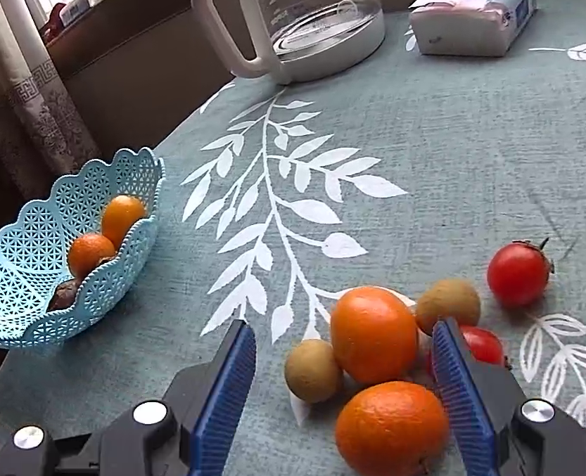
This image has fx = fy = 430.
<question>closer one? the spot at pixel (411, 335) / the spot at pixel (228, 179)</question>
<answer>spot at pixel (411, 335)</answer>
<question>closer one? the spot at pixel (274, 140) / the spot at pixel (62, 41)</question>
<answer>spot at pixel (274, 140)</answer>
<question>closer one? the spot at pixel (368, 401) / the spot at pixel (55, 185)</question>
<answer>spot at pixel (368, 401)</answer>
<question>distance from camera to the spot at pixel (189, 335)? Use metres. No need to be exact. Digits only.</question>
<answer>0.25</answer>
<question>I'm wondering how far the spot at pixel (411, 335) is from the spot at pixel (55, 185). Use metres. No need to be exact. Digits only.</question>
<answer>0.37</answer>
